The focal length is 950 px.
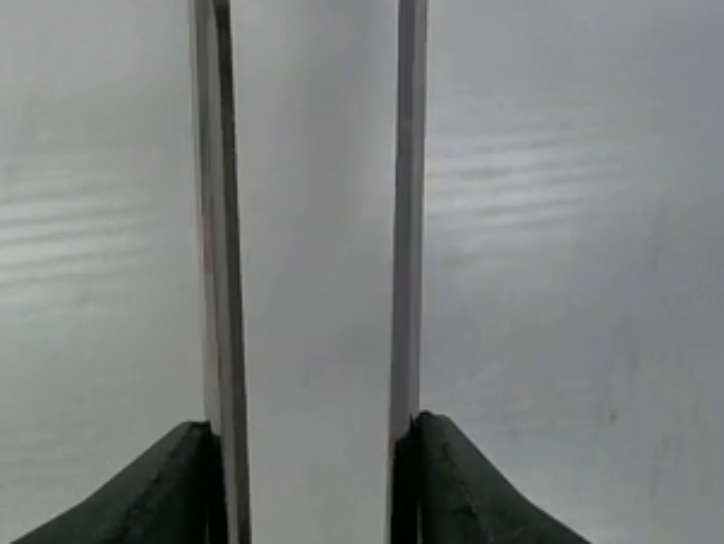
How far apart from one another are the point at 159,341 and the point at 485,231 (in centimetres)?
7.7

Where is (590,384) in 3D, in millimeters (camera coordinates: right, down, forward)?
(53, 26, 218)

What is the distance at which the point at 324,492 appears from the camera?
217 mm

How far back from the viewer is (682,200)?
0.22 metres

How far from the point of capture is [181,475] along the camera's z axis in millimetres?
116

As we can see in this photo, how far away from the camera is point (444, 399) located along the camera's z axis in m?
0.22

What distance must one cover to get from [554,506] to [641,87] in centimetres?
9.8

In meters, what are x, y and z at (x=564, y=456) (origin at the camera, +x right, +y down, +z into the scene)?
(0.047, 0.043, 0.219)

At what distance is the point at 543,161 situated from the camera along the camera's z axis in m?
0.21

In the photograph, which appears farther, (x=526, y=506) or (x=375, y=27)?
(x=375, y=27)

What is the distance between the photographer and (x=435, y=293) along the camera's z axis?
0.21 metres

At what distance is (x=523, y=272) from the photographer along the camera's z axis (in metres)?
0.22

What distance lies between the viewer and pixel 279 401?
215 millimetres

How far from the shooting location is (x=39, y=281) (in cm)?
21.0

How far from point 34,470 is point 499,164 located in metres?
0.13

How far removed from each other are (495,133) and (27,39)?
0.341 ft

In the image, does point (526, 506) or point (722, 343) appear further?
point (722, 343)

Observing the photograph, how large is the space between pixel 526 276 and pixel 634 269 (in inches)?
0.98

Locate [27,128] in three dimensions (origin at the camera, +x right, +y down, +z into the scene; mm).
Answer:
(-73, -31, 207)

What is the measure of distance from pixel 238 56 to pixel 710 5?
0.10 metres

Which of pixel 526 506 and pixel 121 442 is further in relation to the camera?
pixel 121 442
